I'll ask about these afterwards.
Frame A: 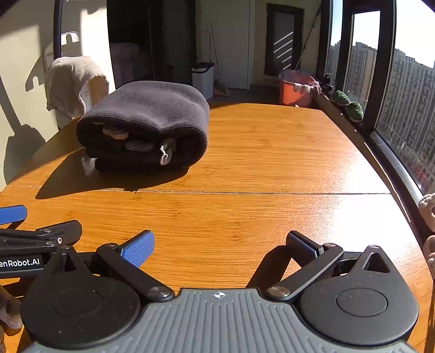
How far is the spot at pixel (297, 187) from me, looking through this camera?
Its depth is about 8.1 in.
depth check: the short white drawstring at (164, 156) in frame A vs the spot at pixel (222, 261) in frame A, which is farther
The short white drawstring at (164, 156) in frame A sits farther back.
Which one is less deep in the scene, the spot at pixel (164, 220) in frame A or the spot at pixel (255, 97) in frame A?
Looks like the spot at pixel (164, 220) in frame A.
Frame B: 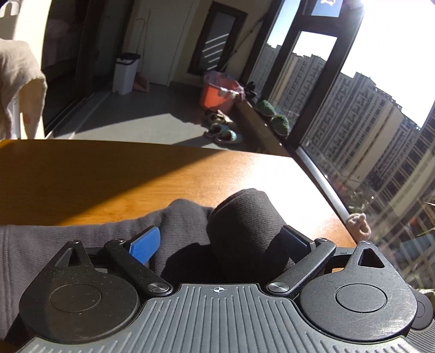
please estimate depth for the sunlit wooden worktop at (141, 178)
9.8 in, roughly.
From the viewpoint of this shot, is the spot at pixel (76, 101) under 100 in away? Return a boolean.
true
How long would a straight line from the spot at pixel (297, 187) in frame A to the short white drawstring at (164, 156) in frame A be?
My estimate is 5.6 in.
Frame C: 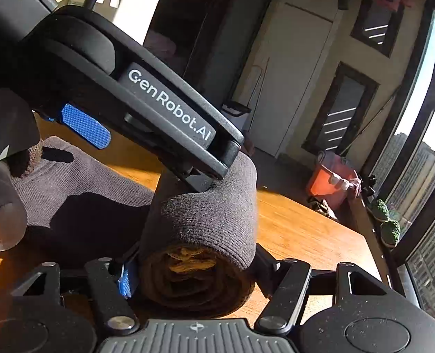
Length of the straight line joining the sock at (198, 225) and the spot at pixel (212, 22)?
About 69.7 in apart.
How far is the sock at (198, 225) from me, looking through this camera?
Depth: 4.3 in.
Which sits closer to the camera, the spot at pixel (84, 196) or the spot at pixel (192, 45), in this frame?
I'd say the spot at pixel (84, 196).
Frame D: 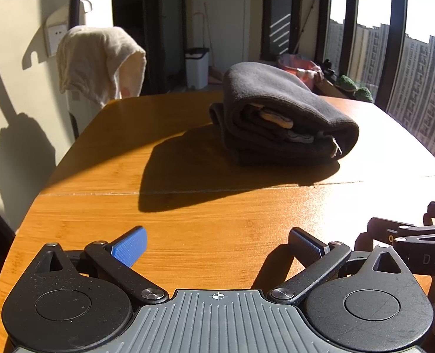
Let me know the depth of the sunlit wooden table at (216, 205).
The depth is 7.3 in.
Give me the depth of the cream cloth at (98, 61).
14.0 in or so.
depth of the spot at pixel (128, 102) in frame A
About 8.7 in.
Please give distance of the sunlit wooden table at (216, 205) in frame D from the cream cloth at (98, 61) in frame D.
It's about 15.5 in.
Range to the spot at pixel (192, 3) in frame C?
59.6 in or so.
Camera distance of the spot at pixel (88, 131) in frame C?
The depth is 7.4 in.
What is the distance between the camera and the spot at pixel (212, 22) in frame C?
Close to 60.1 in.
